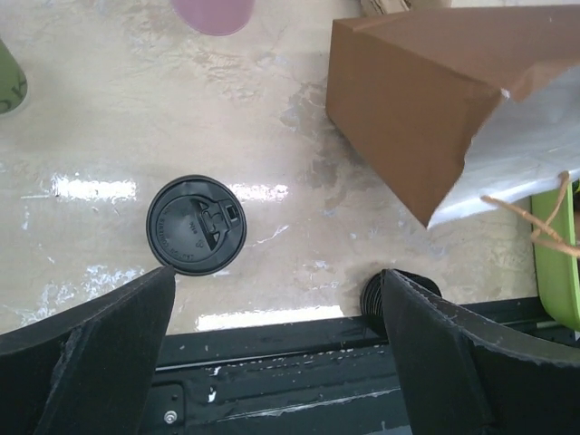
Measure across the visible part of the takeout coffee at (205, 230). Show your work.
True size ≈ 8.7 cm
Opposite edges: (153, 200), (239, 251)
Apparent size = √((239 - 153)² + (251 - 200)²) = 100 px
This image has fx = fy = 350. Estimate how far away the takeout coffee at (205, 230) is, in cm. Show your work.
Distance from the camera = focal length · true size / apparent size = 350 · 8.7 / 100 = 30.4 cm
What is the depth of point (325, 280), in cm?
46.6
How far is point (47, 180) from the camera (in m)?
0.381
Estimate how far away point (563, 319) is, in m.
0.526
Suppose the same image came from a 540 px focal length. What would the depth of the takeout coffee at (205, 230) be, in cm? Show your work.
Distance from the camera = focal length · true size / apparent size = 540 · 8.7 / 100 = 47.0 cm
